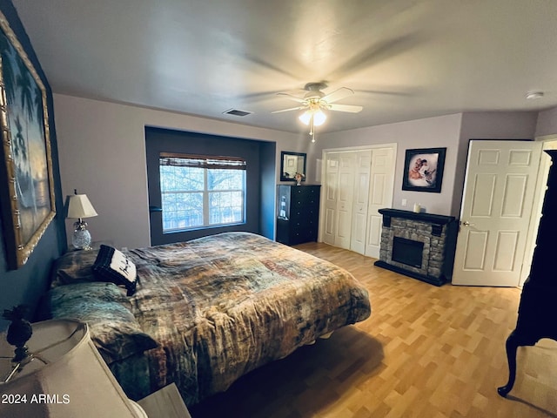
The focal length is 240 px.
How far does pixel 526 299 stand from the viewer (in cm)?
165

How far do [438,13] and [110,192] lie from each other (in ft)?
12.9

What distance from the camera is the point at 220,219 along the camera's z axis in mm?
5305

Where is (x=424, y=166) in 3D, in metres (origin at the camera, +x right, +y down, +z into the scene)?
(2.29, -0.66, 3.76)

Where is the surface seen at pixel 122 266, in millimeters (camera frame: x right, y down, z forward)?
(-1222, 453, 1877)

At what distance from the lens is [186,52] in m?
1.84

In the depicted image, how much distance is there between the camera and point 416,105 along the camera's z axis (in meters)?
3.07

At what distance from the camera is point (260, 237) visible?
3303 mm

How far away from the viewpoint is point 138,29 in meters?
1.56

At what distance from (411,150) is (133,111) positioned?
426 cm

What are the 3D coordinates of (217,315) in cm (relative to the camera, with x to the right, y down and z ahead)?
(-40, 70, 157)

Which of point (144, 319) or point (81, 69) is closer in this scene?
point (144, 319)

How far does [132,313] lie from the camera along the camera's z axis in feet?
4.96

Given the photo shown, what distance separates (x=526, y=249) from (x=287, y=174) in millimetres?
4031

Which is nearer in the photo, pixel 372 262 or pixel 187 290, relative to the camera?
pixel 187 290

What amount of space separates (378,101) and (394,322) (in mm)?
2563

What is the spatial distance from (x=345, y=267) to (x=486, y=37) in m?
3.31

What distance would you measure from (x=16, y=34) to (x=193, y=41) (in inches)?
38.9

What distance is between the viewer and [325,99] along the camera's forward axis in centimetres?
250

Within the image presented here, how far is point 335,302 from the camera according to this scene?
2047mm

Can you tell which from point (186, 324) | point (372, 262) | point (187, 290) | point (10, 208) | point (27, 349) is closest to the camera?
point (27, 349)

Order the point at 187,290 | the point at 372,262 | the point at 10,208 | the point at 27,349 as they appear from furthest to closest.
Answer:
the point at 372,262 → the point at 187,290 → the point at 10,208 → the point at 27,349

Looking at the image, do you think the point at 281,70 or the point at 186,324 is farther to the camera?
the point at 281,70
